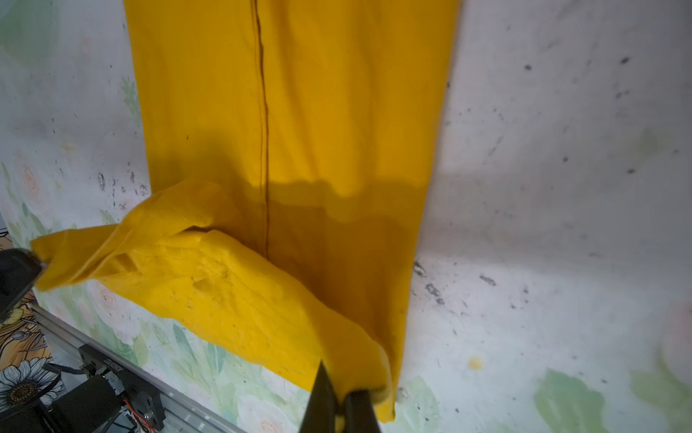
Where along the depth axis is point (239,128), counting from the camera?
~15.0 cm
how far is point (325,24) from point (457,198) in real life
~10.0 cm
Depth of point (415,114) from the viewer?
~11.2 cm
